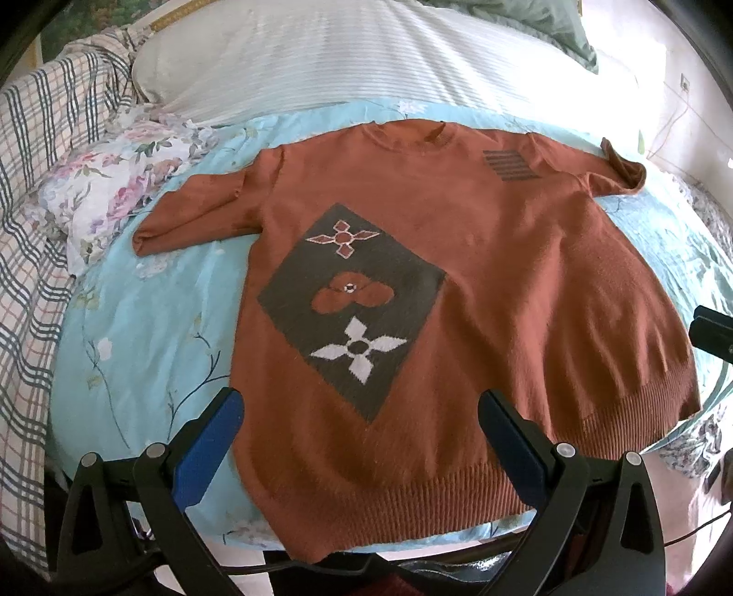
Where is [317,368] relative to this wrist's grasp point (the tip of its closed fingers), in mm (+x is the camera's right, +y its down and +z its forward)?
(-31, 8, 67)

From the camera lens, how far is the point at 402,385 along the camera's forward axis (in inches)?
7.49

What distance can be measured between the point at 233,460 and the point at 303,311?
0.422 ft

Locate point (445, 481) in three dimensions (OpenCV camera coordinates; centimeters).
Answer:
(5.6, 11.3, 15.5)

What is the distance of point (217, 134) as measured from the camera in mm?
459

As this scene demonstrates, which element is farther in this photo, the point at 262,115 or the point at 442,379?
the point at 262,115

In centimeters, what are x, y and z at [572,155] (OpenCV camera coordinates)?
(43.6, -31.4, 39.6)

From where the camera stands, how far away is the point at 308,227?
28.9 cm

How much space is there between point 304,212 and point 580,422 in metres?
0.345

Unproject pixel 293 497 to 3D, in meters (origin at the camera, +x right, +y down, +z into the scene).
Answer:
(-0.043, 0.122, 0.150)

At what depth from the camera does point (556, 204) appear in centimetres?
32.8

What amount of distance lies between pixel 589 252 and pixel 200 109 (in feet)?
2.610

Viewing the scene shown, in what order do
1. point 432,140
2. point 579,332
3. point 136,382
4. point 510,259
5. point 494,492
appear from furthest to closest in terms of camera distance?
point 432,140
point 510,259
point 579,332
point 136,382
point 494,492

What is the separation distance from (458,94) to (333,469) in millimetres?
702

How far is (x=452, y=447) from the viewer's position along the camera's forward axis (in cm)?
16.6

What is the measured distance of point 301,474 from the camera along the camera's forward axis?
156 mm

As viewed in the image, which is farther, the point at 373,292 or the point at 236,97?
the point at 236,97

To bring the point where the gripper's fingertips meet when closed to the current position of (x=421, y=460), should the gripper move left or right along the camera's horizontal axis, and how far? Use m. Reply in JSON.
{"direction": "right", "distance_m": 0.040}

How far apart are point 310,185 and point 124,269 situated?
26.8 centimetres

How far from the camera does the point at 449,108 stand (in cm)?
50.4

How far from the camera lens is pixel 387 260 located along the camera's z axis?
265mm

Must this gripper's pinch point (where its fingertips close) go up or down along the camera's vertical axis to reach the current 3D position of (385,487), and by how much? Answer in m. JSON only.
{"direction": "down", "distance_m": 0.079}

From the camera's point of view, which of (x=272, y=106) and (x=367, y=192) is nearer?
(x=367, y=192)

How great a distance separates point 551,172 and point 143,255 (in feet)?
2.119

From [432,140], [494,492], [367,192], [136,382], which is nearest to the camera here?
[494,492]

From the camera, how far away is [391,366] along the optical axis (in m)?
0.199

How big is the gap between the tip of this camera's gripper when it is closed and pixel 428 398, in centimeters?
7.7
